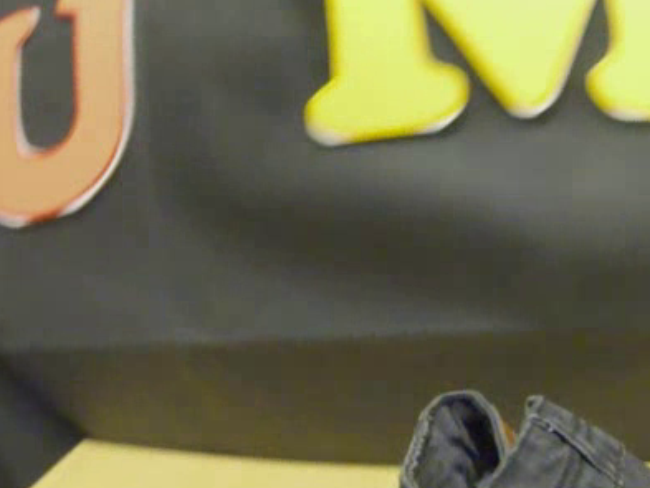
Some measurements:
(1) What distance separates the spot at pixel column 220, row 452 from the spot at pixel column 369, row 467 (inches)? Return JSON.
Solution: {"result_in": 6.9}
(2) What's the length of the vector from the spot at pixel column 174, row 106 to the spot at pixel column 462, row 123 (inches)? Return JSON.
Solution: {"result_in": 9.3}
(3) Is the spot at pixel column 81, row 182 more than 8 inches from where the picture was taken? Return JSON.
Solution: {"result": true}
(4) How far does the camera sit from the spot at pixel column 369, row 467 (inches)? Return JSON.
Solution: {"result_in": 19.4}
